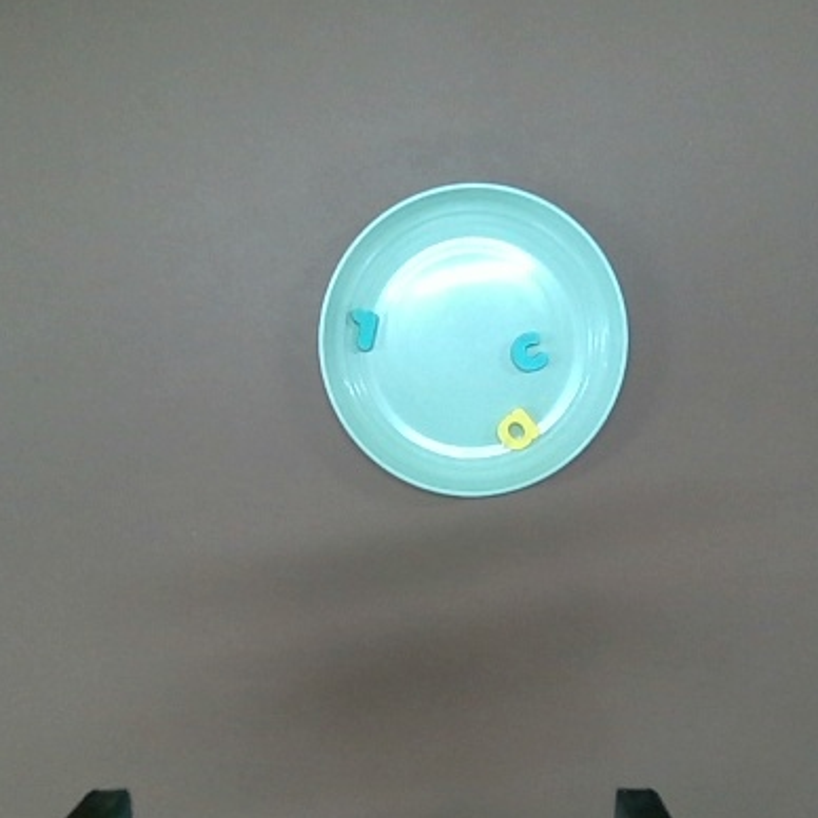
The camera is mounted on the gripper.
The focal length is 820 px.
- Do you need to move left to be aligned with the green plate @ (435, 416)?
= no
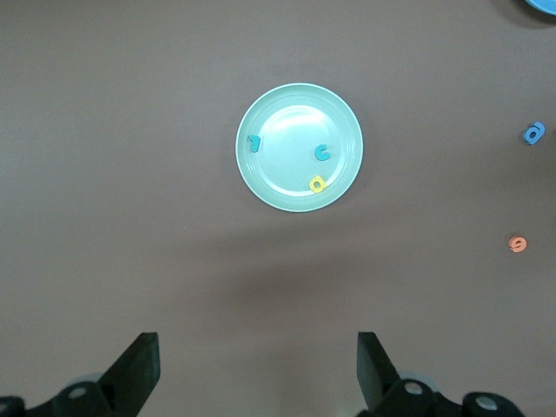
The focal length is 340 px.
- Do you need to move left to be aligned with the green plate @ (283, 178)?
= no
